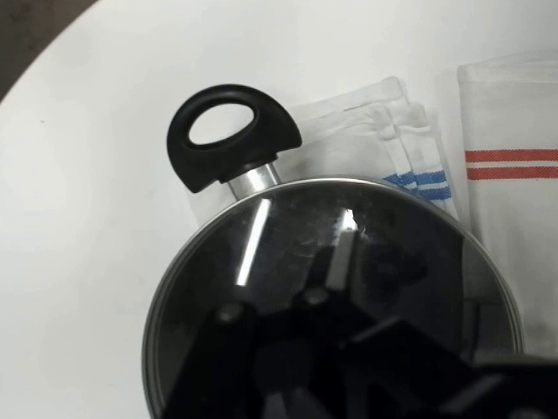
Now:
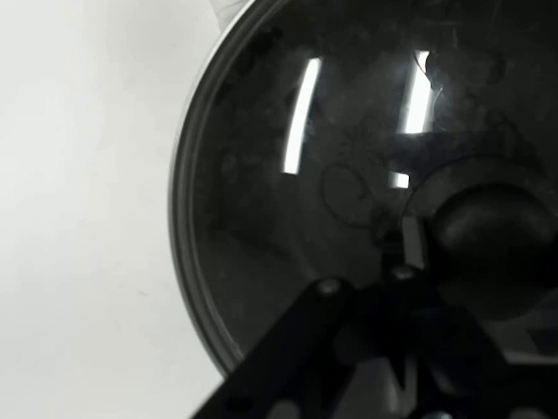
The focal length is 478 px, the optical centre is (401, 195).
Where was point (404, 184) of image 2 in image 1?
hidden
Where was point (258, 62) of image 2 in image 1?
[200, 256]
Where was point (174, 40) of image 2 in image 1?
[151, 194]
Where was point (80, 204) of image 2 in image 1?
[69, 314]
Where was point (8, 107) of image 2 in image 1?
[19, 239]
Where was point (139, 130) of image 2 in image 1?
[120, 259]
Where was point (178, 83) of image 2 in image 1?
[152, 226]
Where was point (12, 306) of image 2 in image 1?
[8, 392]
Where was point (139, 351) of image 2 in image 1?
out of view
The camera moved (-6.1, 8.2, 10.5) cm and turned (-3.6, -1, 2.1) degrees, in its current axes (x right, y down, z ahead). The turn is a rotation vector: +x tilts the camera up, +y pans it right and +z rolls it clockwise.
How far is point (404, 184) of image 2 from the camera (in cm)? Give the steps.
In image 1: hidden, so can't triangulate
Estimated depth ~ 21.8 cm
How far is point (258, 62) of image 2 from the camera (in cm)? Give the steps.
In image 1: (200, 256)
Lens distortion: small
Without the rotation = (200, 256) rotated by (3.6, 1, -2.1) degrees = (213, 232)
Disparity in y = 232 - 62 = 170 px
Pixels from centre = 232 - 195 = 37 px
Depth = (focal length * move down - pixels from centre * move ahead) / disparity = (478 * 8.2 - 37 * 10.5) / 170 = (3919.6 - 388.5) / 170 = 3531.1 / 170 = 20.8 cm
